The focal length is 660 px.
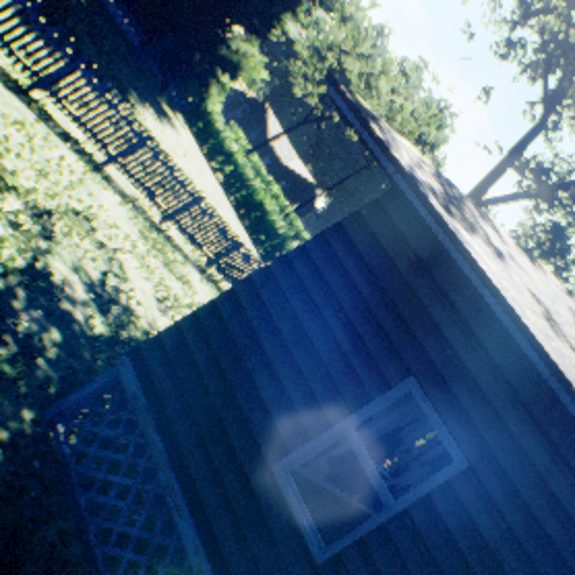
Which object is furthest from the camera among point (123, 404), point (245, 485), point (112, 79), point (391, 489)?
point (112, 79)

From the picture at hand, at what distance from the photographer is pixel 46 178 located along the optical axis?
12791 mm

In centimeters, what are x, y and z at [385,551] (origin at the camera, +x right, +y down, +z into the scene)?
(87, 231, 563)

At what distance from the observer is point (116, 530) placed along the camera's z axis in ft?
22.5

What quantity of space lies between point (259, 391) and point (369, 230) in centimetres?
209

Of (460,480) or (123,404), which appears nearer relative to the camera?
(460,480)

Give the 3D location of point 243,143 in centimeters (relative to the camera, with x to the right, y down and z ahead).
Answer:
(-407, -1520, 7385)

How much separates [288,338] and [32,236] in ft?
16.4

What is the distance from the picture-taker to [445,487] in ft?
18.6

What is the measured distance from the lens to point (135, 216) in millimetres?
17048

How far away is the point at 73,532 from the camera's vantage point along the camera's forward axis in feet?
22.5

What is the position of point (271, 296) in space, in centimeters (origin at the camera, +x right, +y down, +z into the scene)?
(-11, 11, 735)

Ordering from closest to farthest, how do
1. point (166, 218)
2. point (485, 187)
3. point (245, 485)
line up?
point (245, 485), point (166, 218), point (485, 187)

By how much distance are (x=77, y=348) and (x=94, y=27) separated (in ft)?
86.6

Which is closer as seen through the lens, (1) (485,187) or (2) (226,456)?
(2) (226,456)

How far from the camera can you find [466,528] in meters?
5.44

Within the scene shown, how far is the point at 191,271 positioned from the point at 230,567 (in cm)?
1350

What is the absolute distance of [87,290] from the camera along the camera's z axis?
36.9 feet

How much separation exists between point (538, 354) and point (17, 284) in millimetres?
6872

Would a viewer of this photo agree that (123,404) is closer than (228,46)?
Yes

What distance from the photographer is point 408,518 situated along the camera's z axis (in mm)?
5680

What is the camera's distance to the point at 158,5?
124 feet

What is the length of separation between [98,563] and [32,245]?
16.5ft
